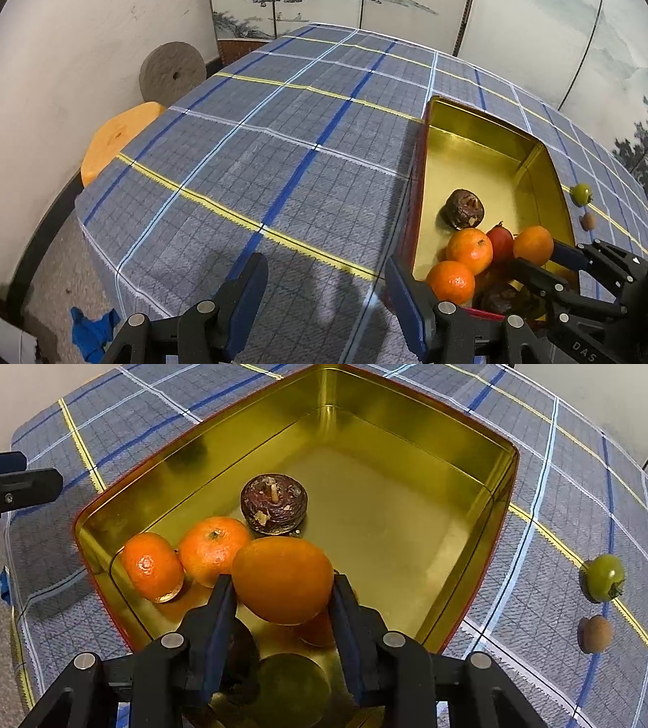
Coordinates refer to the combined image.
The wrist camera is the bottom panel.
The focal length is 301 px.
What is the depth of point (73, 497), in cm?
22.0
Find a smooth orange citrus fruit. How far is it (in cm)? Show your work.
Position in the image: (282, 581)
Edge pixels: (232, 579), (332, 583)
Span in pixels = √((332 - 232)² + (583 - 579)²) = 100 px
Real span ≈ 3.6 cm
Depth = focal length · real span / span in pixels = 301 · 3.6 / 100 = 10.8 cm
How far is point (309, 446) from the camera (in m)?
0.235
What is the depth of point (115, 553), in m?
0.174
